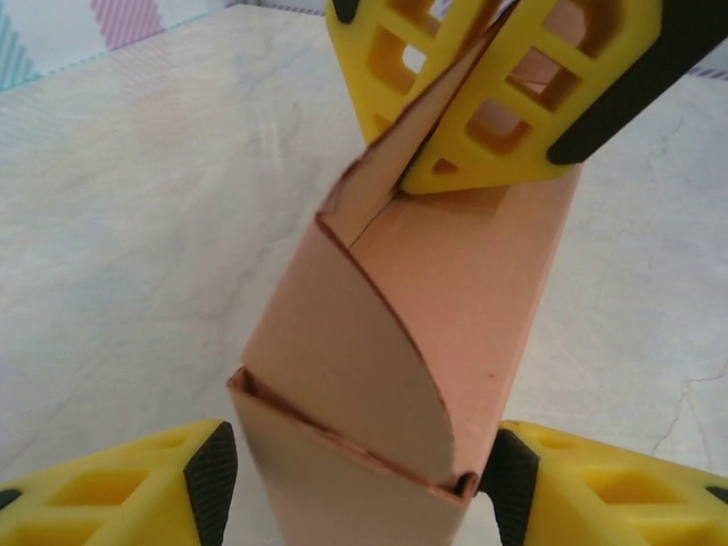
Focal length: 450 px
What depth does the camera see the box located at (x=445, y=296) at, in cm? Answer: 8.3 cm
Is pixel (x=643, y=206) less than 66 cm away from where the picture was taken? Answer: yes
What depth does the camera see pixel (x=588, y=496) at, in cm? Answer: 6.1 cm
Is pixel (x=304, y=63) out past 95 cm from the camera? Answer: no
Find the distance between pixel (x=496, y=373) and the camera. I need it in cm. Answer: 7.1 cm
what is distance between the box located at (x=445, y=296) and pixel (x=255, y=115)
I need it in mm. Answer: 329 mm
